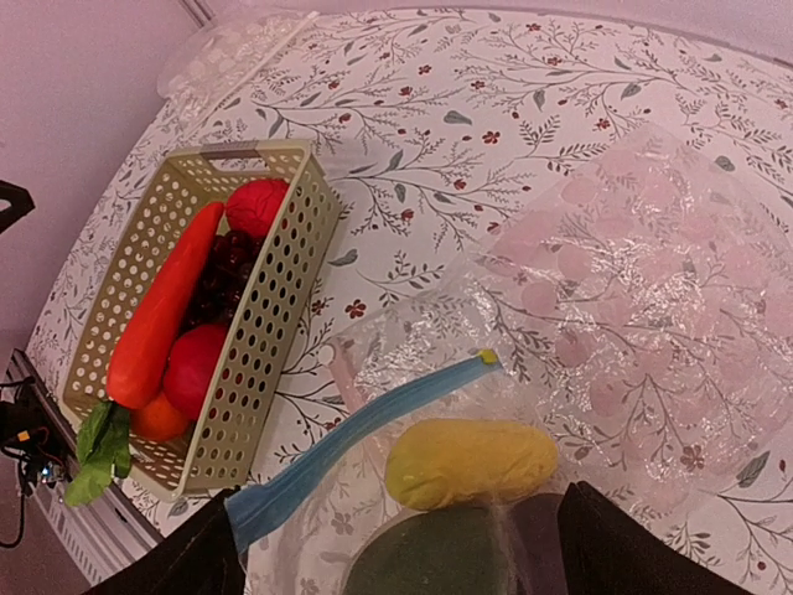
- the orange at (x=157, y=422) distance from fingertips: 28.3 cm
